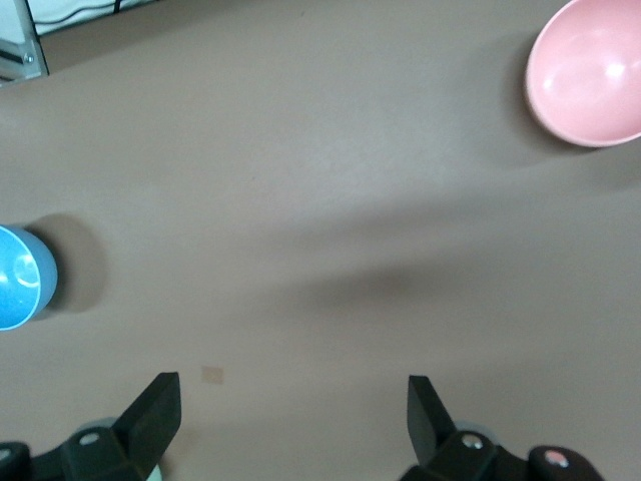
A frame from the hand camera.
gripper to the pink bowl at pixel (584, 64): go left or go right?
right
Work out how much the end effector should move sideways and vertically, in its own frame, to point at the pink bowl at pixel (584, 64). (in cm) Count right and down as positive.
27.2, -20.9
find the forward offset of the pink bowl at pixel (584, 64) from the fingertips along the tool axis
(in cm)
23.9
